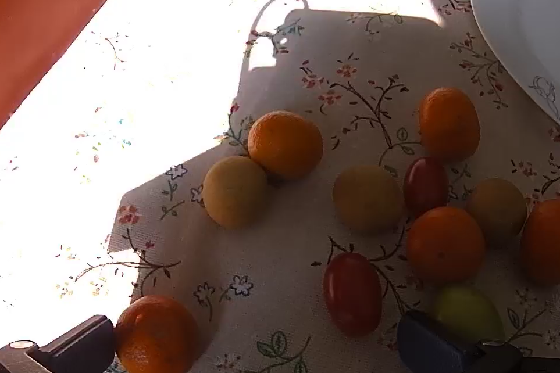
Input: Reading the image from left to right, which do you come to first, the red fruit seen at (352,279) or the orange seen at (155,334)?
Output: the orange
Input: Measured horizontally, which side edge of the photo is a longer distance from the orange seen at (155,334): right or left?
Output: right
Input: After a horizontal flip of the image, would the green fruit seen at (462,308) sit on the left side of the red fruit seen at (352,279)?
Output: yes
